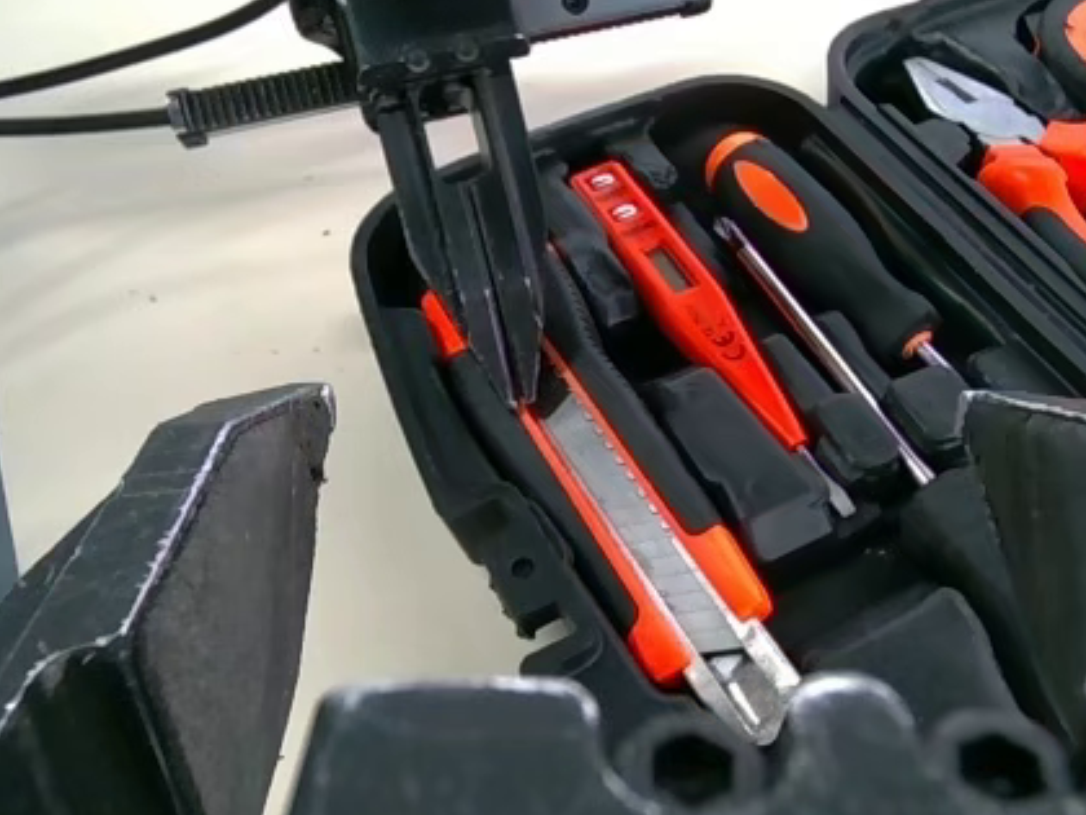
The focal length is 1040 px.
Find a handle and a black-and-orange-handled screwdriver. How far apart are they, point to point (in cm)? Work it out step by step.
Handle: pixel (1020, 174), depth ≈ 27.1 cm
Black-and-orange-handled screwdriver: pixel (766, 192), depth ≈ 27.7 cm
Offset in the image plane ≈ 6.5 cm
Depth offset = 27.7 - 27.1 = 0.6 cm
Distance = √(offset in the image plane² + depth offset²) = √(6.5² + 0.6²) = 6.5 cm
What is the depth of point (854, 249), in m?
0.263
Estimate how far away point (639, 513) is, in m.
0.218
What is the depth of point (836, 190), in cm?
28.4
